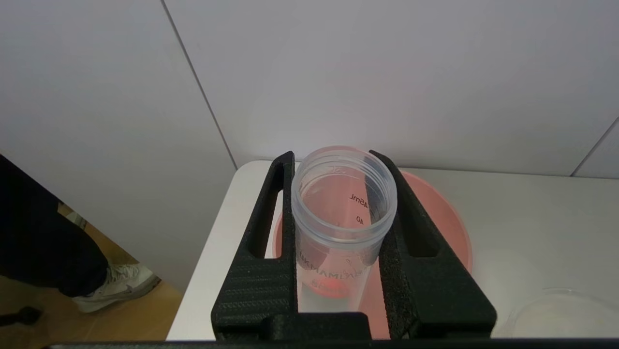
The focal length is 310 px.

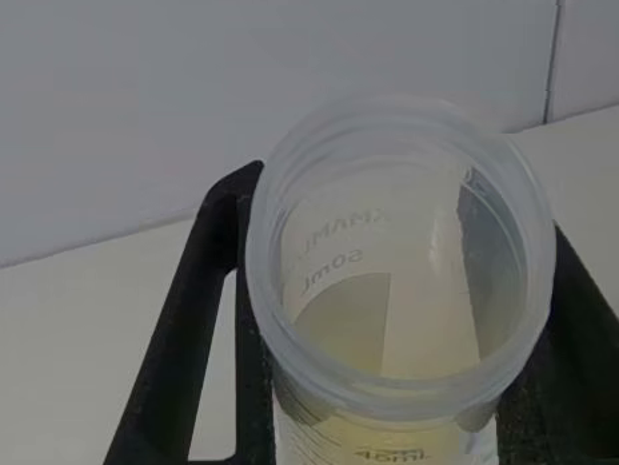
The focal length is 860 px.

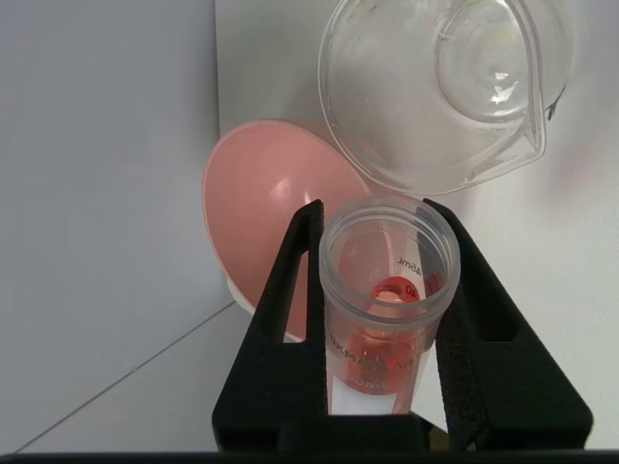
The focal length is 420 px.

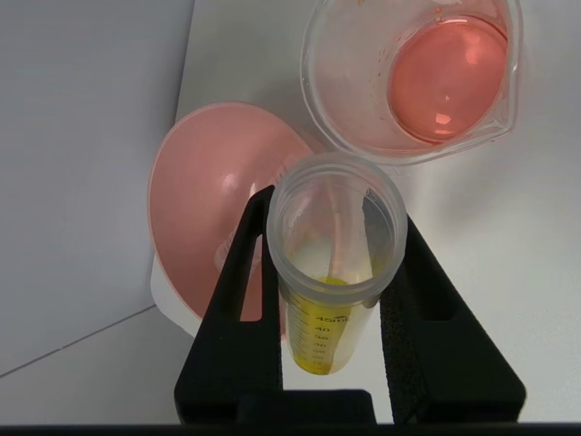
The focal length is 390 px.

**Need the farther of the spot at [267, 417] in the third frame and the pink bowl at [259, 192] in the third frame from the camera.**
I think the pink bowl at [259, 192] in the third frame.

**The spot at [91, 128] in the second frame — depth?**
It's roughly 15 inches from the lens.

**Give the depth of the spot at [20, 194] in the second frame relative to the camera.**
It's roughly 15 inches from the lens.

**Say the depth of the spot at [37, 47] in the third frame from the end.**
Roughly 14 inches.

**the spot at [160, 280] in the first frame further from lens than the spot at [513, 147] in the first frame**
Yes.

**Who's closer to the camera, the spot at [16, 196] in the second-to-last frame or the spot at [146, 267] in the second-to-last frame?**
The spot at [16, 196] in the second-to-last frame, by the look of it.

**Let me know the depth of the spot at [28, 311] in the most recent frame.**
The camera is 12 inches from the spot at [28, 311] in the most recent frame.

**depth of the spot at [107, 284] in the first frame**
Close to 43 inches.

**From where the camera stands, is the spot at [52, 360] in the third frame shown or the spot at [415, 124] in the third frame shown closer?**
Going with the spot at [415, 124] in the third frame shown.

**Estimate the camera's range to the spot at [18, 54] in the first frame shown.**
I'd estimate 13 inches.

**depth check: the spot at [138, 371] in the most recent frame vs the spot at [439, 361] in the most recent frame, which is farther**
The more distant is the spot at [138, 371] in the most recent frame.

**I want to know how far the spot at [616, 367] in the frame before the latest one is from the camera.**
Its depth is about 10 inches.

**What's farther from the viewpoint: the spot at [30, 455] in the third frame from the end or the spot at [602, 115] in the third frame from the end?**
The spot at [602, 115] in the third frame from the end sits farther back.

